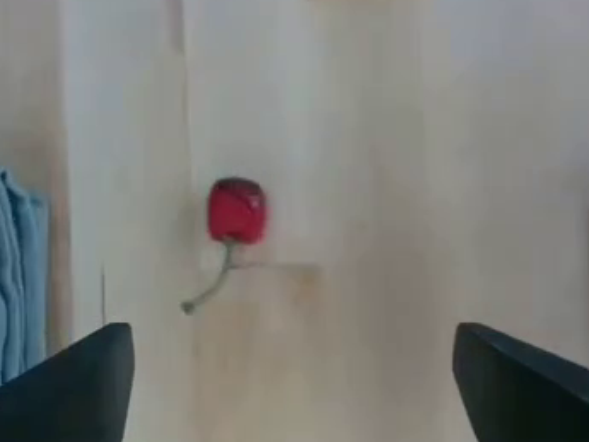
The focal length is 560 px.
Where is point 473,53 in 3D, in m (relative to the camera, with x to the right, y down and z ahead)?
(0.061, -0.057, 0.196)

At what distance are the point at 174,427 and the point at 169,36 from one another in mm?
139

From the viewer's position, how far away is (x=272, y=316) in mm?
191

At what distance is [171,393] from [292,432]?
0.145 ft

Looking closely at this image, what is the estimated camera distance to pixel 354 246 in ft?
0.630

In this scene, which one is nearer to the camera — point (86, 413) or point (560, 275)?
point (86, 413)

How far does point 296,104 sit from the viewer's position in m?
0.198

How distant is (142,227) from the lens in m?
0.196

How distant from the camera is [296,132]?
19.7 centimetres

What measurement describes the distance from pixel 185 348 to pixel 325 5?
0.130 meters

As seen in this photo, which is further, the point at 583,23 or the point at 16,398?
the point at 583,23

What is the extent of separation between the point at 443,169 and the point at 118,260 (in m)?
0.117

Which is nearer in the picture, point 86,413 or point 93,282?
point 86,413

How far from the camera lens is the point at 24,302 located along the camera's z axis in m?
0.182

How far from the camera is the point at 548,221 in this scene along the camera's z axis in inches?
7.47

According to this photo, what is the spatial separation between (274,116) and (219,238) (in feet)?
0.156

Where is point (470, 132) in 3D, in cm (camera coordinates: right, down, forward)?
(5.9, -3.0, 19.4)

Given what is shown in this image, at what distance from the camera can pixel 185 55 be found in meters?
0.202

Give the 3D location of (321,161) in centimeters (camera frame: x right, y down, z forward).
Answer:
(0.9, -2.0, 19.5)

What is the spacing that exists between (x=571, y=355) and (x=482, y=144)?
7.5cm

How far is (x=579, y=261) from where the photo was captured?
0.188 metres
